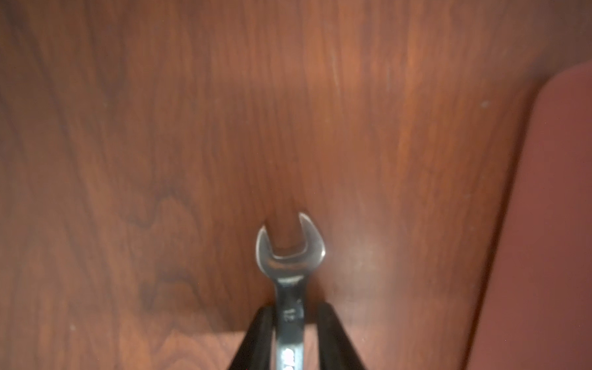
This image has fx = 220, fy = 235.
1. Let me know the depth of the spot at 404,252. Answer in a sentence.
Relative to the camera, the spot at 404,252 sits at a depth of 92 mm.
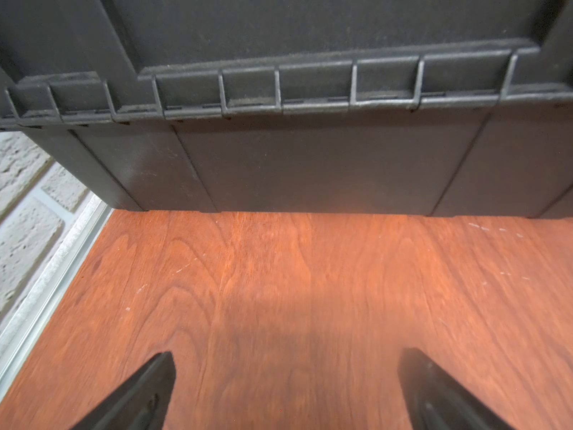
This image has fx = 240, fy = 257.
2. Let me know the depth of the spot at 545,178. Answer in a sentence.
Relative to the camera, the spot at 545,178 sits at a depth of 135 mm.
